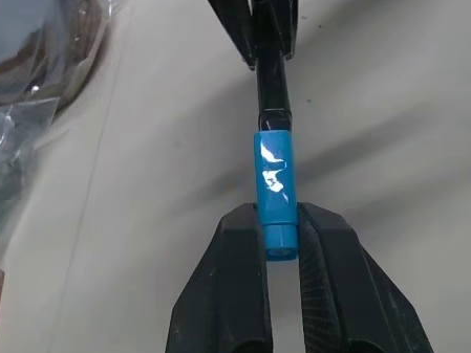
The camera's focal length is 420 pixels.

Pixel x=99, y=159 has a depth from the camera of 14.0 inches.
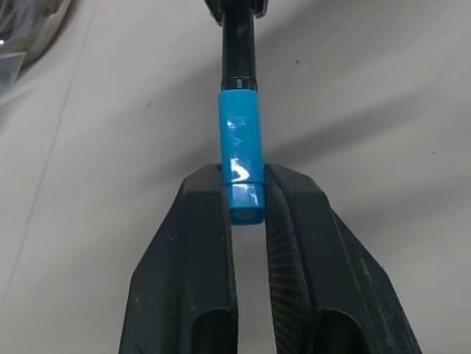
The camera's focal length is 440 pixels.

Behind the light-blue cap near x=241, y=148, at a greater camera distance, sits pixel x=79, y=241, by 5.5 inches.
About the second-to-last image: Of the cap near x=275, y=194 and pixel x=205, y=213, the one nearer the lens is the cap near x=275, y=194.
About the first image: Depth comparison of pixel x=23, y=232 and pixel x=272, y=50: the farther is pixel x=23, y=232.
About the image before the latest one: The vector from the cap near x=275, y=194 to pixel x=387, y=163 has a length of 3.5 inches.
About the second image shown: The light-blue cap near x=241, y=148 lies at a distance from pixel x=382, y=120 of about 3.7 inches.
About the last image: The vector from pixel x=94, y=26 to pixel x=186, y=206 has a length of 15.9 inches.
